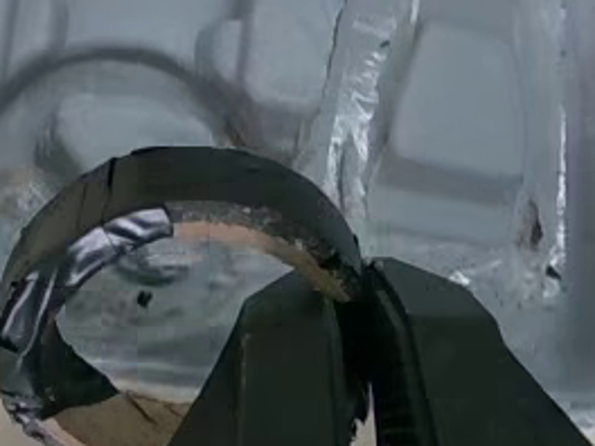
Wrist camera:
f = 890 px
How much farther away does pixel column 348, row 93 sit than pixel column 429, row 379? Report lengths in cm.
9.1 centimetres

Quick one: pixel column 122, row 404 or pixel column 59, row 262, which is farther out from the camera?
Pixel column 122, row 404

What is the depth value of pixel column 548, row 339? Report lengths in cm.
16.8 centimetres

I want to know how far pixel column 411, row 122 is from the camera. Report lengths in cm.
16.7 centimetres

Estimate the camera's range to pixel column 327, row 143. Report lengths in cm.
16.1 centimetres

